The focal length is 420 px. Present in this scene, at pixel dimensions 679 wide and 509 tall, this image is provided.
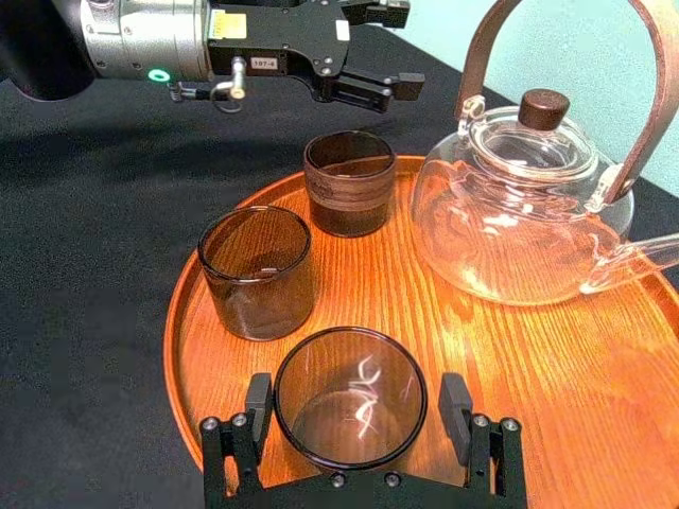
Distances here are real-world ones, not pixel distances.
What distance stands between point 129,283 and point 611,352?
33.0 cm

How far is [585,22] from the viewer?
0.416 meters

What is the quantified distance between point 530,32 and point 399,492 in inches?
20.70

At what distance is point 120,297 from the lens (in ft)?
0.975

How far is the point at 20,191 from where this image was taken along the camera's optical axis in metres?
0.391

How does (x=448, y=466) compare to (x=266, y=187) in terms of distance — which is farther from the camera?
(x=266, y=187)

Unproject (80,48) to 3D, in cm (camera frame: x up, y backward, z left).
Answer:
(13.9, -27.0, 17.1)

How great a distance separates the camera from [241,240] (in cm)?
28.3

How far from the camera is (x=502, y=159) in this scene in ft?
0.825

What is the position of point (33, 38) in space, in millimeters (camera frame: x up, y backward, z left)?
(140, -260, 193)

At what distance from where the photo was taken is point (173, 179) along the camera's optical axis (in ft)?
1.326

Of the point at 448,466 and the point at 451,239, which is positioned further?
the point at 451,239

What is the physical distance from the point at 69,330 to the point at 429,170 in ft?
0.875

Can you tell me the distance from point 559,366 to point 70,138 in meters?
0.525

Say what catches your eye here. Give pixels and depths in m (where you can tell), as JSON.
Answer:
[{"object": "round wooden tray", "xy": [551, 361], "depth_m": 0.255}, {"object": "dark smoky glass", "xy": [349, 399]}]

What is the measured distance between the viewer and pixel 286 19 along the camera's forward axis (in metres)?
0.300

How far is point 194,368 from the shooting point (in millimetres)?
252

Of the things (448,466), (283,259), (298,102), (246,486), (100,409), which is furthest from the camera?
(298,102)
